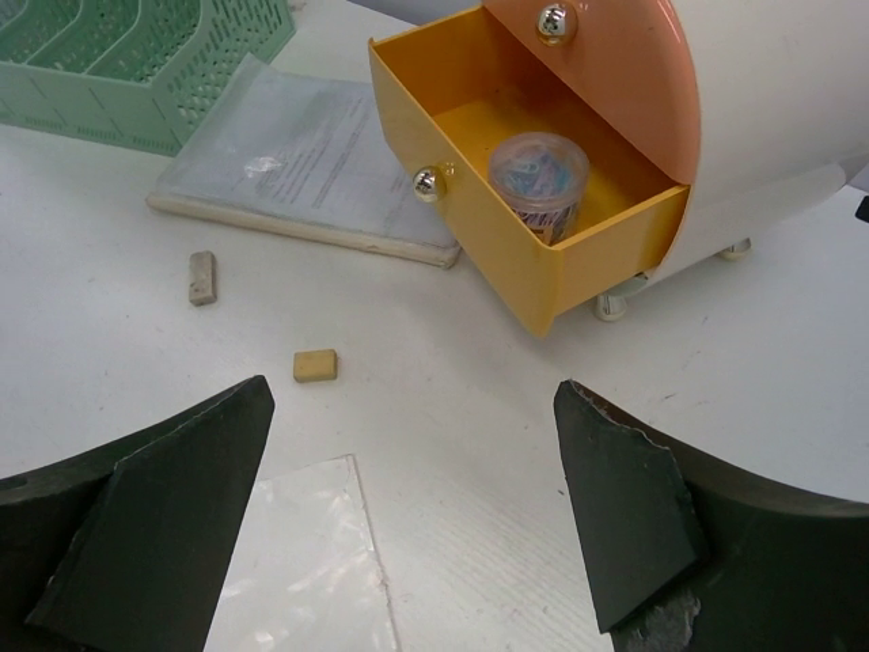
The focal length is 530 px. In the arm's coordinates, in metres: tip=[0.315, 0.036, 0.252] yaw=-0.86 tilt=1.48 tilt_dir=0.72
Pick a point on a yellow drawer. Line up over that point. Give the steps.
Yellow drawer: pixel (459, 87)
Where the gripper would land: (450, 562)
Error right in the image ≈ 0.016 m
Error up in the image ≈ 0.322 m
Image right, in the arm's axes = (cos(yaw), sin(yaw)) = (cos(-0.86), sin(-0.86)) = (0.652, -0.758)
Image up, in the arm's axes = (-sin(yaw), cos(yaw)) = (0.758, 0.652)
Move = error right × image right + error up × image up = 0.016 × (0.652, -0.758) + 0.322 × (0.758, 0.652) = (0.255, 0.198) m
Target = tip + move = (0.315, 0.036) + (0.255, 0.198) = (0.570, 0.234) m
Distance to move = √(0.255² + 0.198²) = 0.323 m
Lined up already (within 0.02 m)? 0.323 ≥ 0.02, so no
